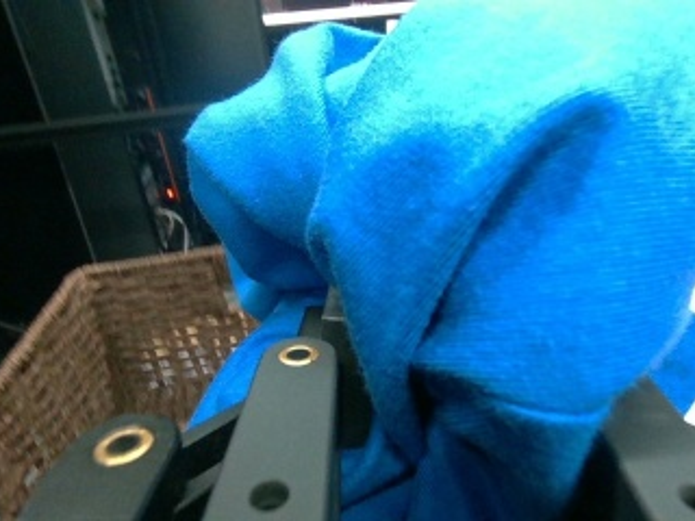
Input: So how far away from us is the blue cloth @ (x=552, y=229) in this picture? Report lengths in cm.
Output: about 5.8 centimetres
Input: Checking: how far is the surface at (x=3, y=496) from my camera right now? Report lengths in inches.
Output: about 9.1 inches
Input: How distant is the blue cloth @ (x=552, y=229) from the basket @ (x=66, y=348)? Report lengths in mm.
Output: about 315 millimetres
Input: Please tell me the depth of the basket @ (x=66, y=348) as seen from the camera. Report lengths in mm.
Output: about 296 millimetres
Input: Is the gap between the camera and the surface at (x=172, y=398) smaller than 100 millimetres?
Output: nope
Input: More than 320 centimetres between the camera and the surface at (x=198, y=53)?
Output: nope
